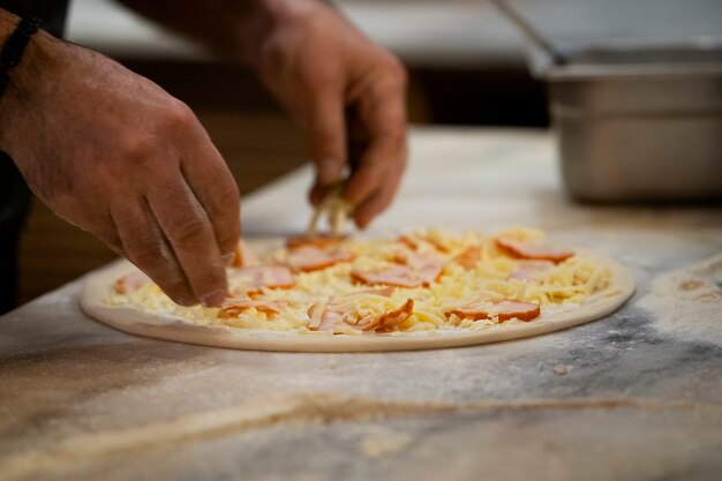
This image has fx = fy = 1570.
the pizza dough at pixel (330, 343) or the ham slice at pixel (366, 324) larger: the pizza dough
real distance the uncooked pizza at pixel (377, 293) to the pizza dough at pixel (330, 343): 8.5 centimeters
